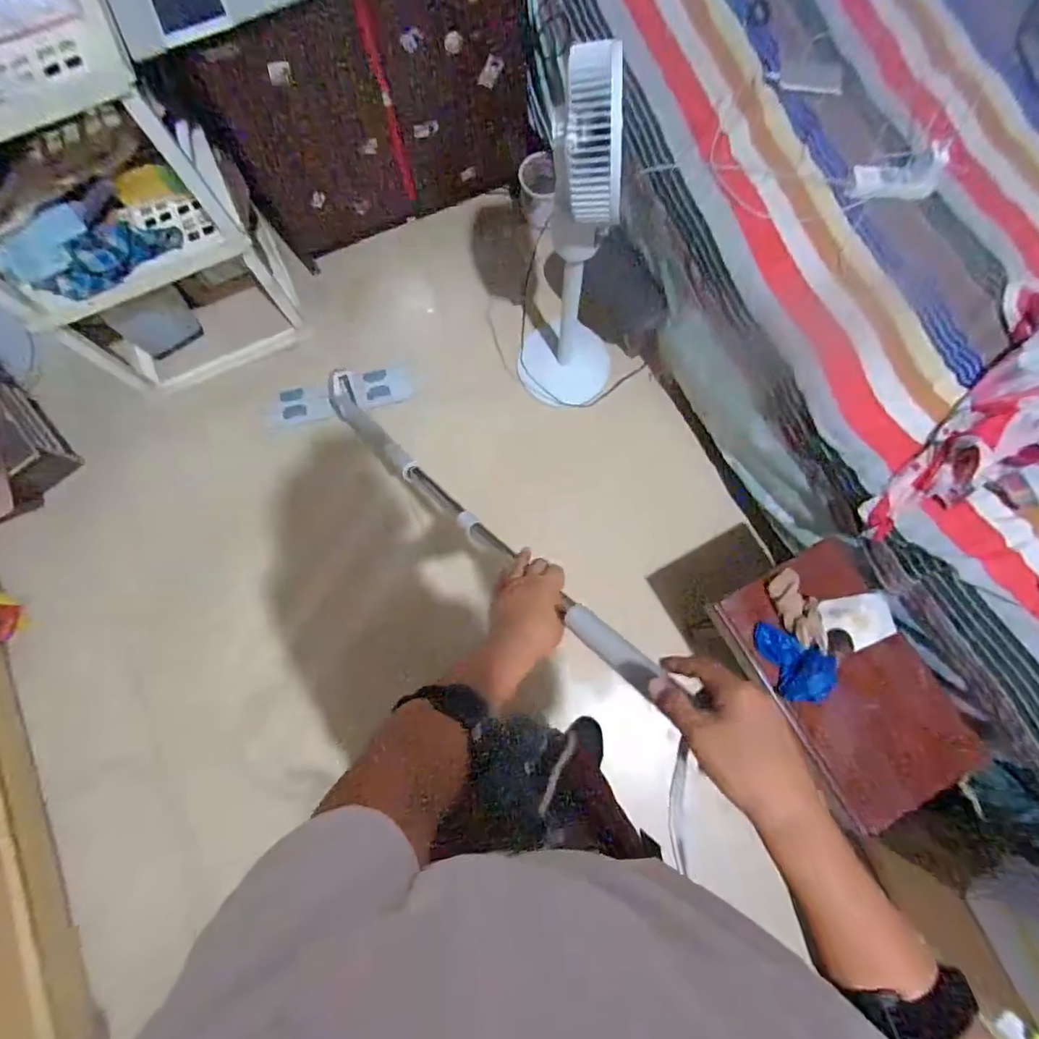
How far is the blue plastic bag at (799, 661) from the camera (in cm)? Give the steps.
Edge pixels: (752, 639), (837, 682)
Real size ≈ 17.1 cm
Apparent size = √((837 − 752)² + (682 − 639)²) = 95 px
Focal length ≈ 530 px
Depth = focal length × real size / apparent size = 530 × 17.1 / 95 = 95.4 cm
